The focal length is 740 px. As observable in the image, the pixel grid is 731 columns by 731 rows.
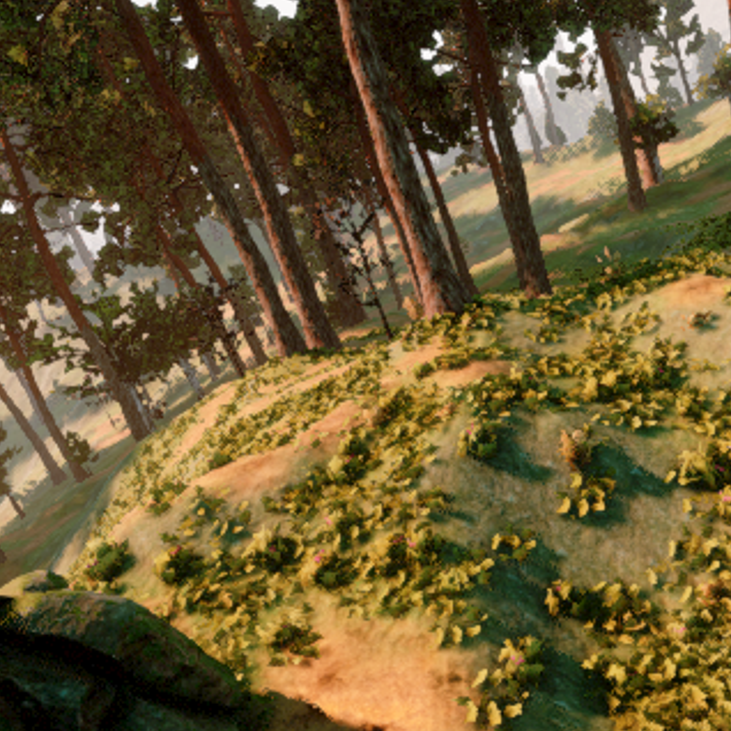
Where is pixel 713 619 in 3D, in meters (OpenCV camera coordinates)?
(4.76, 3.46, 9.41)

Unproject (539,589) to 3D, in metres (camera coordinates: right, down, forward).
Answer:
(2.55, 3.25, 10.36)

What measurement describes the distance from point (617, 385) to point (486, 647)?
5769 millimetres

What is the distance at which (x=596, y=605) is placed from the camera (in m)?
10.1

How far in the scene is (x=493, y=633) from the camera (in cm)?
942

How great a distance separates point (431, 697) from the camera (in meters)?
8.66

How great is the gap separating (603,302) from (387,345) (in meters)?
8.19

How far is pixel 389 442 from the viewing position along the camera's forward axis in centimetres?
1310

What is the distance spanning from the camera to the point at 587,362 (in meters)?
14.0

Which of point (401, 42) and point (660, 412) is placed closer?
point (660, 412)

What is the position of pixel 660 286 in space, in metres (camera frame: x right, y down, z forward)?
(6.38, -1.69, 15.05)

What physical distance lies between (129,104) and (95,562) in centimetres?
3764

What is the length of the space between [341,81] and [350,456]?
92.7 ft

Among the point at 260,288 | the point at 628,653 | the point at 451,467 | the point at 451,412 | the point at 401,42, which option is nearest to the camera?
the point at 628,653

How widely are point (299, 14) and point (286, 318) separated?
58.3 feet

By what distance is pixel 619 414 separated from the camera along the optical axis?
40.1 feet

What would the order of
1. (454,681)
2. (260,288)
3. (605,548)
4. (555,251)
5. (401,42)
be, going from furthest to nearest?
(555,251), (401,42), (260,288), (605,548), (454,681)

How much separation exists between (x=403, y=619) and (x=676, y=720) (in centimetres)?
365

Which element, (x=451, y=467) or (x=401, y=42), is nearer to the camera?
(x=451, y=467)

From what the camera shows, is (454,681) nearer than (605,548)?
Yes

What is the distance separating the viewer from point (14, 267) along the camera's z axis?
2065 inches

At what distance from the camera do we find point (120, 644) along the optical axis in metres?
7.68

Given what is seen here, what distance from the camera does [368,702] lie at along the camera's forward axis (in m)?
8.94
